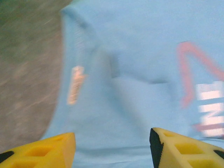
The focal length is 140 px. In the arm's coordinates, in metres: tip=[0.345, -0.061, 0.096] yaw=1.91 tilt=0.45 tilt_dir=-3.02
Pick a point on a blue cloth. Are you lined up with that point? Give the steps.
Blue cloth: pixel (133, 52)
Where the gripper would land: (105, 109)
Offset right in the picture ≈ 0.039 m
Offset up in the picture ≈ 0.076 m
Picture right, in the arm's axes = (cos(yaw), sin(yaw)) = (cos(1.91), sin(1.91)) = (-0.333, 0.943)
Picture up, in the arm's axes = (-sin(yaw), cos(yaw)) = (-0.943, -0.333)
Move = offset right × picture right + offset up × picture up = 0.039 × (-0.333, 0.943) + 0.076 × (-0.943, -0.333) = (-0.085, 0.011) m
Target = tip + move = (0.345, -0.061) + (-0.085, 0.011) = (0.260, -0.050) m
Length of the move = √((-0.085)² + 0.011²) = 0.086 m
Lined up (within 0.02 m)? 0.086 ≥ 0.02, so no
